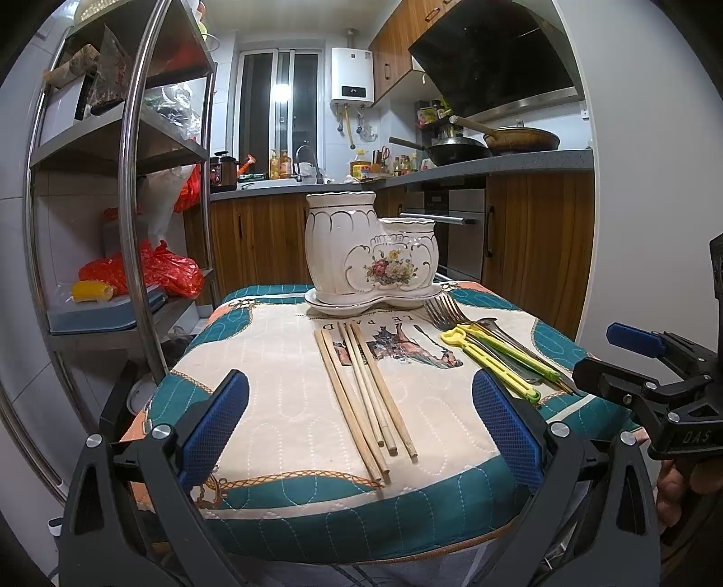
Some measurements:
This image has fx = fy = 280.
What's the z-distance of pixel <530, 170> from the camera, in centimetres? approx. 52.1 cm
Tell me: the chopsticks near <366, 393> or the ceramic holder near <372, 253>, which is nearer the camera? the chopsticks
Need to know the nearer one: pixel <308, 282> or the tabletop near <271, 384>. the tabletop near <271, 384>
Work out whether pixel <284, 464> or pixel <425, 253> is the more distant one. pixel <425, 253>
Is pixel <203, 468> nearer the camera than pixel <334, 189>, or is it the reverse? pixel <203, 468>
how far away is pixel <235, 463> from the camera in this shot
Give it in centimetres. approx. 13.0 cm
distance the chopsticks near <366, 393> and the ceramic holder near <372, 253>
Give it in centimetres. approx. 17.0 cm
